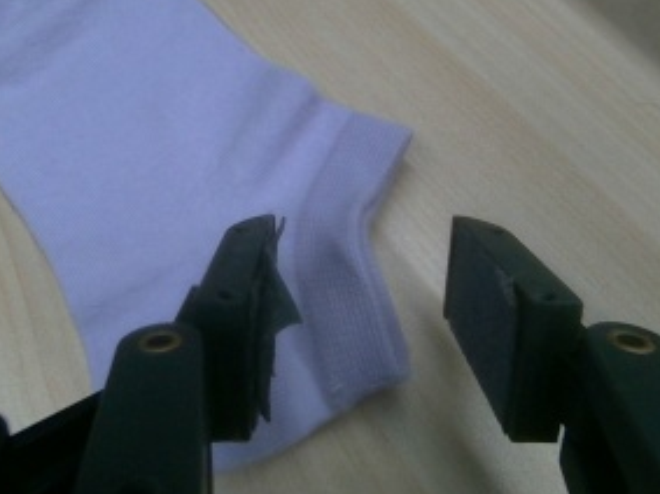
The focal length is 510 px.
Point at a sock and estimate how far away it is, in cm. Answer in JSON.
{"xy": [148, 136], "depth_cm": 15.1}
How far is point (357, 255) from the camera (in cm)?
10.6
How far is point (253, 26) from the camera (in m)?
0.165
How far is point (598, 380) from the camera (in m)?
0.060
